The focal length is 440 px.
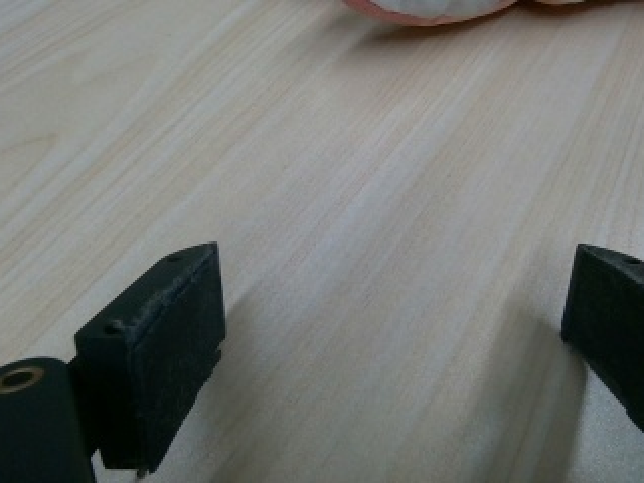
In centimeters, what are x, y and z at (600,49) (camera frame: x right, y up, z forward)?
(9.6, 6.7, 14.3)

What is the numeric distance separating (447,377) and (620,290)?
4.2 cm

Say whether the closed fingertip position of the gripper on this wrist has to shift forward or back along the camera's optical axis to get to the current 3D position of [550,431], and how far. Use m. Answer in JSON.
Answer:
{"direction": "back", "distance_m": 0.022}

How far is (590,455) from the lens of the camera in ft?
0.289

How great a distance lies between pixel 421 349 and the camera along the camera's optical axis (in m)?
0.101

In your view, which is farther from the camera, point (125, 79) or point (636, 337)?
point (125, 79)

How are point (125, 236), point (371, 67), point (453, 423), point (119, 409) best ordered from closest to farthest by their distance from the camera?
point (119, 409)
point (453, 423)
point (125, 236)
point (371, 67)

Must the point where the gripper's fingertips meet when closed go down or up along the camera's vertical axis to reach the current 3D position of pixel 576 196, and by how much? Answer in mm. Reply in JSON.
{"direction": "up", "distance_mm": 20}

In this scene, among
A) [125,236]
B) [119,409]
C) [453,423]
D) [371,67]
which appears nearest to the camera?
[119,409]

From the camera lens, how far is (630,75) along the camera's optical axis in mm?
137

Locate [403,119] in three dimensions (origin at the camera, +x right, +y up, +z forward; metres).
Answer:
(0.025, 0.038, 0.134)

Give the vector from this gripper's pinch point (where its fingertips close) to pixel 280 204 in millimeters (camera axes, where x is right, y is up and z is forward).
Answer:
(-30, 18, 10)

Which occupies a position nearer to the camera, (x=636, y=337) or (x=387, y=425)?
(x=636, y=337)

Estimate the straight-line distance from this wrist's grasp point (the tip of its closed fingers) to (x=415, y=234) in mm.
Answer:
12

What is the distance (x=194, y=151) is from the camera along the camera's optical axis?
0.435 ft

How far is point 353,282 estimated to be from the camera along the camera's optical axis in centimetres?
11.0

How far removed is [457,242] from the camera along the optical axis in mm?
113

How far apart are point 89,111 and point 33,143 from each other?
0.061 feet

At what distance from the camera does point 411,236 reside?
115 mm

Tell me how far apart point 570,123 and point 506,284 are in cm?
6.1

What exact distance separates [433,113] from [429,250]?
0.048 m

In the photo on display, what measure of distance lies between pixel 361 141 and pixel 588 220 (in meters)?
0.068

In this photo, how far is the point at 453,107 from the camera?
135 mm

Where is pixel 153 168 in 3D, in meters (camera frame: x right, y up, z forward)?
(-0.048, 0.021, 0.131)

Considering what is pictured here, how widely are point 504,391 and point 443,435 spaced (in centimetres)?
1.7

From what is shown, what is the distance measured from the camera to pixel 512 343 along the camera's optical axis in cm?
10.0
